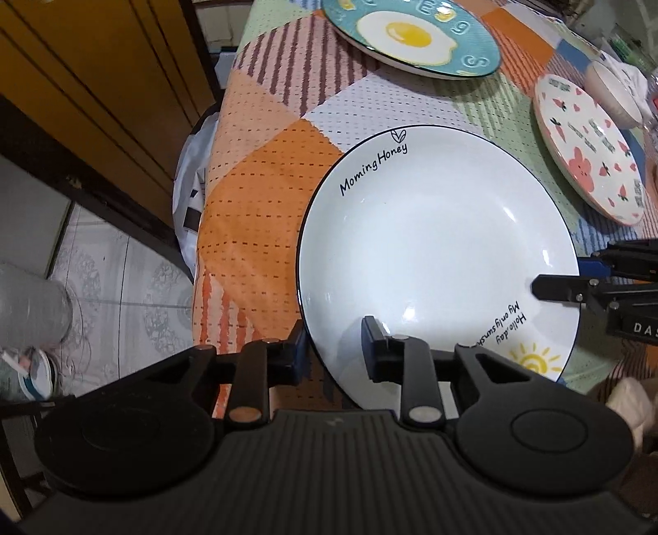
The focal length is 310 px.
**Distance, the white plate @ (435, 246) to the patchwork tablecloth @ (263, 189)? (in inches)**
4.7 inches

**Let me know how far beyond the spot at (500, 449) the patchwork tablecloth @ (263, 189) sits along the viewing direction. (in inches)**
6.1 inches

**distance the white bag @ (189, 164) and the spot at (209, 233)
(in inches)**
15.0 inches

**Let me know the depth of the white bag @ (189, 164). (in inches)**
19.4 inches

**Which is farther out, the white plate @ (435, 246) or the spot at (337, 377)?**
the white plate @ (435, 246)

**Taking depth into account, what's the distance between the spot at (337, 377) and the spot at (365, 303)? (in inches)**
1.9 inches

